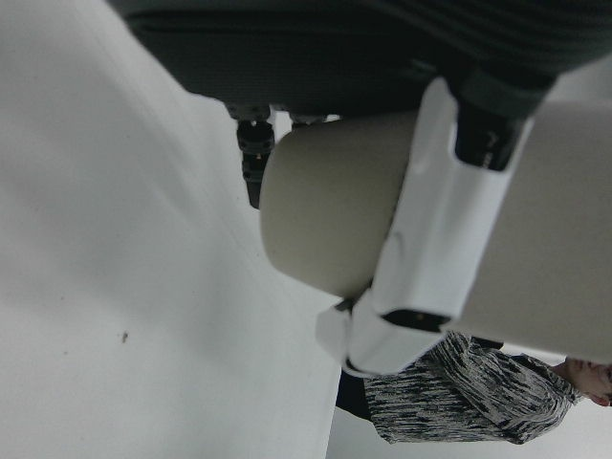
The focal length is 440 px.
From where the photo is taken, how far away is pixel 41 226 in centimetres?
22.1

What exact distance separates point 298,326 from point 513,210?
0.619 meters

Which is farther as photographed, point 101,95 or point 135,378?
point 135,378

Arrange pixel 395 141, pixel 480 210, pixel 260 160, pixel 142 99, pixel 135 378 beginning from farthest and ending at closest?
1. pixel 135 378
2. pixel 142 99
3. pixel 260 160
4. pixel 395 141
5. pixel 480 210

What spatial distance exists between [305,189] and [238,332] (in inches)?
15.30

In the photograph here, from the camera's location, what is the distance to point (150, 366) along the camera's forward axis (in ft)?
1.061

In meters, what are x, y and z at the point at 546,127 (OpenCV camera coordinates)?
(0.051, -0.021, 0.094)

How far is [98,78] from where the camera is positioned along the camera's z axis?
0.816 ft

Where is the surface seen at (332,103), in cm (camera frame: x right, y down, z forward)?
(0.5, -2.7, 9.5)

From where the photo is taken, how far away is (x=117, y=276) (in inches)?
10.97

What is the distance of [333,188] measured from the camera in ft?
0.343

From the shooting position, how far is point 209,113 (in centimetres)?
37.0

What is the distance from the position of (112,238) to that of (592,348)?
25.3 centimetres

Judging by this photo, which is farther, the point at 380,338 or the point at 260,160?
the point at 260,160

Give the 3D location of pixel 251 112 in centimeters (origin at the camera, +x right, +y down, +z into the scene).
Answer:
(-2.0, -4.1, 15.8)

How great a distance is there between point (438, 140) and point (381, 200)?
0.025 metres

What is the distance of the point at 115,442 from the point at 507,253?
0.973 feet

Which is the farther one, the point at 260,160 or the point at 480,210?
the point at 260,160

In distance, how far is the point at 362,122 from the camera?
0.108 meters

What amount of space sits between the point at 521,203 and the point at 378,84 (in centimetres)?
3.8

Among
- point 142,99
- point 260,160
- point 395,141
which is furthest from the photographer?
point 142,99

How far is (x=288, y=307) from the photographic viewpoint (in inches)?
24.56

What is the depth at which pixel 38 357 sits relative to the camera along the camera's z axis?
0.746ft
